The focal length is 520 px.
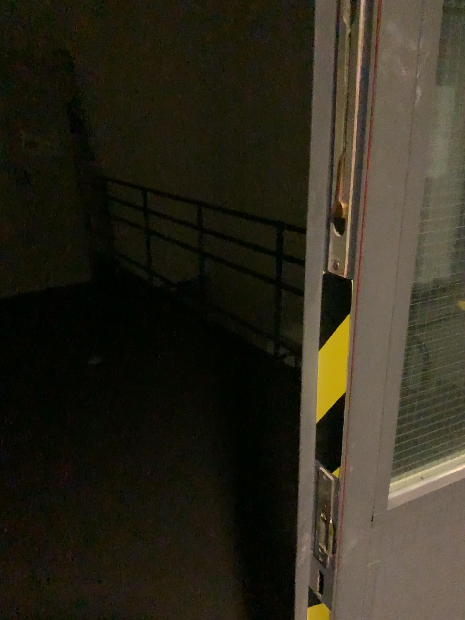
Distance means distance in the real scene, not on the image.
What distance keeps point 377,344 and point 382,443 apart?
0.12m

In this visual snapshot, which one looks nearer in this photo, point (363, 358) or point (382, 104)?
point (382, 104)

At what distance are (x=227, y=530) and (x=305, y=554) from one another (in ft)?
4.58

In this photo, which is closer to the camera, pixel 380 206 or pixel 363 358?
pixel 380 206

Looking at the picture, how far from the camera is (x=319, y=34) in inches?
20.9

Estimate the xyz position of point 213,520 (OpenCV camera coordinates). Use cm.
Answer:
(-7, 84, 199)

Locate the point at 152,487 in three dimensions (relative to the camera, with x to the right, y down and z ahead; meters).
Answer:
(-0.33, 0.78, 2.18)

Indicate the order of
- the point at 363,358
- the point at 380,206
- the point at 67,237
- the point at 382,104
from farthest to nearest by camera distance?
the point at 67,237 → the point at 363,358 → the point at 380,206 → the point at 382,104

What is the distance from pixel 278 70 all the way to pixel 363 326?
4.43m

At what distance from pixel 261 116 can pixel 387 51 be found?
4.59 m

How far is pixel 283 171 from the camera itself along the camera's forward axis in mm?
4676

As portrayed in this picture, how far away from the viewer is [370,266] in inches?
20.5

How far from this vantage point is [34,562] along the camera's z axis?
1829 millimetres

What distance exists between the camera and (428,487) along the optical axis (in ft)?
2.15

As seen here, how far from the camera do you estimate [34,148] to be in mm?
4359

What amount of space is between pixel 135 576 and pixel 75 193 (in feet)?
11.9

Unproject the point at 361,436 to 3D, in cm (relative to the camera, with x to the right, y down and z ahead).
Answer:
(14, 15, 56)

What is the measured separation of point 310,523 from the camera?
630mm

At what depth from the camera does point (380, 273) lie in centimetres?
51

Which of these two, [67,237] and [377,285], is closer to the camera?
[377,285]

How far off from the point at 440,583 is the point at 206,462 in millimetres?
1657

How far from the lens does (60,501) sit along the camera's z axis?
2.10 meters

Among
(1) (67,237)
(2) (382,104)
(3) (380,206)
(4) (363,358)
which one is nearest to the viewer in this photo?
(2) (382,104)
